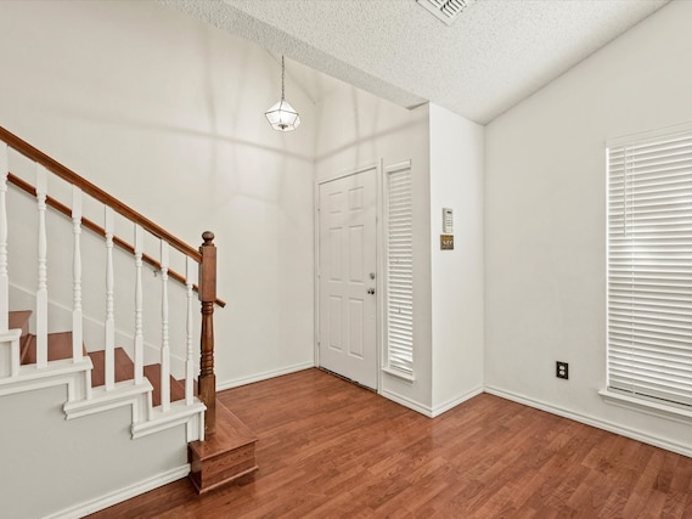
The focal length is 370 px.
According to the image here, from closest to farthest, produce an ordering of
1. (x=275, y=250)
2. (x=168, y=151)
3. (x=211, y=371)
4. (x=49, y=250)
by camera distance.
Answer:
(x=211, y=371)
(x=49, y=250)
(x=168, y=151)
(x=275, y=250)

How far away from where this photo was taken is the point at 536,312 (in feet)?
10.0

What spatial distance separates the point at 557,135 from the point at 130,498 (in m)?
3.76

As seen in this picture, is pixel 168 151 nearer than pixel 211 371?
No

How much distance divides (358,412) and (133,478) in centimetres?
161

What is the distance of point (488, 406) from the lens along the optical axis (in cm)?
312

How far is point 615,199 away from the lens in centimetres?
261

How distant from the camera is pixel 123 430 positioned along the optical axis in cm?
200

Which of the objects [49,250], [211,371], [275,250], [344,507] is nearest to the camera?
[344,507]

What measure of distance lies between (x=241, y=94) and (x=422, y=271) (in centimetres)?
249

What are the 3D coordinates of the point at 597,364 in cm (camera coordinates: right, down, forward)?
(189, 78, 271)

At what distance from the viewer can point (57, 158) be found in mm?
2767

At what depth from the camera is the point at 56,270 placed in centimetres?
278

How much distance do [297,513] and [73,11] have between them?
379 cm

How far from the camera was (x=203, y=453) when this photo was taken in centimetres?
206

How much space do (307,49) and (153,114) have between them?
1.70 meters

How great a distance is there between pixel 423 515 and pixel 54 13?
4123 millimetres

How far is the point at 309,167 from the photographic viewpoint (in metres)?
4.19

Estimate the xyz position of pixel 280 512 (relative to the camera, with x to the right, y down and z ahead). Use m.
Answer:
(-0.33, 1.29, 1.89)

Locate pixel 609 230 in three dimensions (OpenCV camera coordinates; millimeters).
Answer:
(1932, -214, 2641)

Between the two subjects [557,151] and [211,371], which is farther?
[557,151]

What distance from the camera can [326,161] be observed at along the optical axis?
4045 mm

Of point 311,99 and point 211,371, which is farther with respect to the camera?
point 311,99
